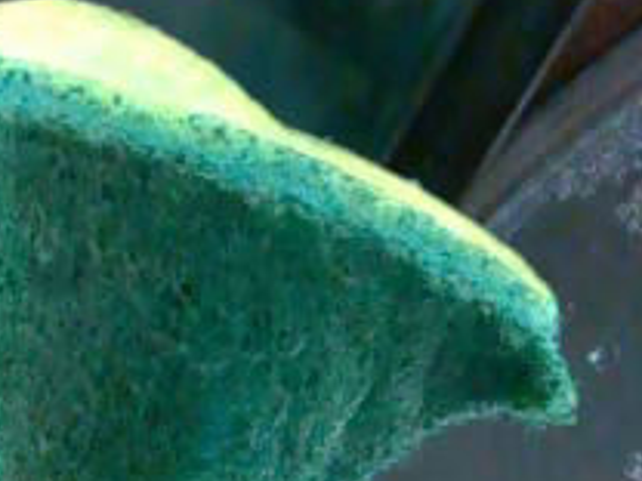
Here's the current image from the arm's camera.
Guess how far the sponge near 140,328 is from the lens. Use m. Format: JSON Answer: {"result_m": 0.078}
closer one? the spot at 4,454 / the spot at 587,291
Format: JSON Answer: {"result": "spot at 4,454"}
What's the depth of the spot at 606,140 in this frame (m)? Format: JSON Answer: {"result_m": 0.209}
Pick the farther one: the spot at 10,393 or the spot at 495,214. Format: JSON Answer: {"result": "spot at 495,214"}
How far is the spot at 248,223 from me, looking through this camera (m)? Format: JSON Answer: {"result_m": 0.079}
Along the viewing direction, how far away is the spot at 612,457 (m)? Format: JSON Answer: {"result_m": 0.229}
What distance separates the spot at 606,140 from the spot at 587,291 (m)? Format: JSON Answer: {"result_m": 0.031}
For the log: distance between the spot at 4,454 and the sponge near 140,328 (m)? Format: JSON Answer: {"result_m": 0.016}
